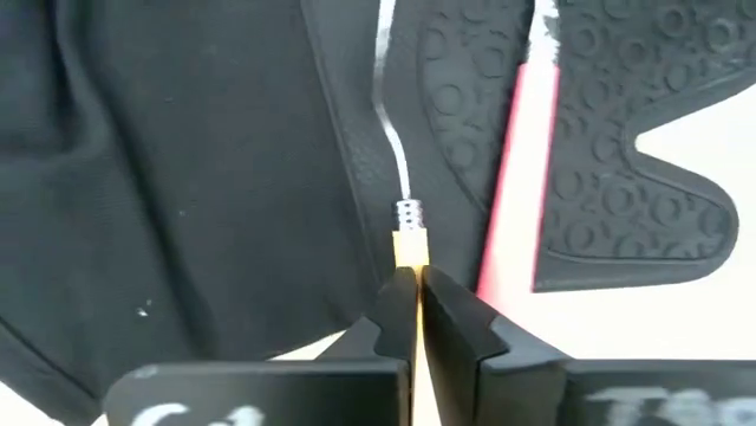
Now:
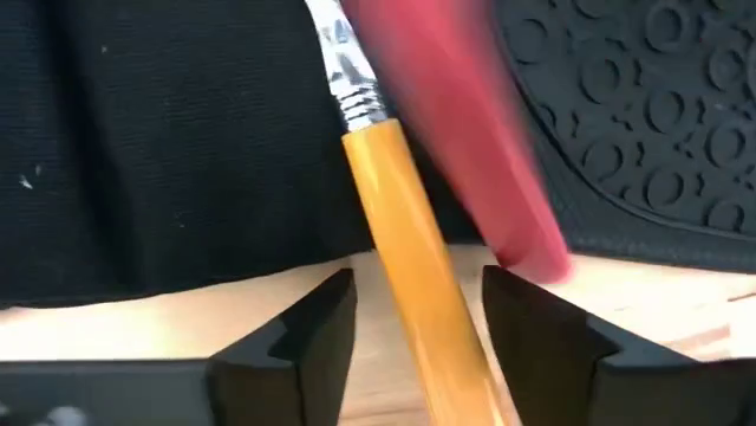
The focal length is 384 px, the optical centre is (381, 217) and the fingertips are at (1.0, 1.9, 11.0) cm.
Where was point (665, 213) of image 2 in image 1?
[586, 254]
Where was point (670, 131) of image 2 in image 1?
[576, 198]
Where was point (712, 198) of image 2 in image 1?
[618, 238]
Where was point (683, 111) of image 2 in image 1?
[581, 183]
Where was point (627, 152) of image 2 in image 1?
[547, 217]
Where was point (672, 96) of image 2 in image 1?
[572, 174]
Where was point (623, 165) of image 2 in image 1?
[545, 227]
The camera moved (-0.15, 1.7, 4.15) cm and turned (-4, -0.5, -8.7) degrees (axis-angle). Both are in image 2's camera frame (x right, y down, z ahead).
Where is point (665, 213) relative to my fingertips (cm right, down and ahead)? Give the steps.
In image 1: (586, 254)
Lens distortion: small
Corrected for the turn = (586, 254) rotated by (4, 0.5, 8.7) degrees = (583, 258)
Disparity in x = 583 - 665 = -82 px
Pixels from centre = 583 - 381 = 202 px
Depth = (focal length · move right - pixels from centre · move ahead) / disparity = (384 · (-0.15) - 202 · 4.15) / (-82) = (-57.6 - 838.3) / (-82) = -895.9 / (-82) = 10.9 cm
Right of the camera = (x - centre x) · depth / focal length = (665 - 381) · 10.9 / 384 = 8.1 cm
Down from the camera = (y - centre y) · depth / focal length = (213 - 217) · 10.9 / 384 = -0.1 cm
From the fingertips = (right, down, depth) - fingertips = (8.1, -0.1, 10.9) - (1.0, 1.9, 11.0) = (7.1, -2.0, -0.1) cm
Would the fingertips close on that exact spot? no
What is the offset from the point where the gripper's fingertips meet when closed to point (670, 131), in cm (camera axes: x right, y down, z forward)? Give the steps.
In image 1: (576, 198)
Lens distortion: small
Corrected for the turn = (576, 198) rotated by (4, 0.5, 8.7) degrees = (584, 201)
Disparity in x = 584 - 670 = -86 px
Pixels from centre = 584 - 381 = 203 px
Depth = (focal length · move right - pixels from centre · move ahead) / disparity = (384 · (-0.15) - 203 · 4.15) / (-86) = (-57.6 - 842.45) / (-86) = -900.05 / (-86) = 10.5 cm
Right of the camera = (x - centre x) · depth / focal length = (670 - 381) · 10.5 / 384 = 7.9 cm
Down from the camera = (y - centre y) · depth / focal length = (131 - 217) · 10.5 / 384 = -2.4 cm
From the fingertips = (right, down, depth) - fingertips = (7.9, -2.4, 10.5) - (1.0, 1.9, 11.0) = (6.9, -4.3, -0.5) cm
Would the fingertips close on that exact spot? no
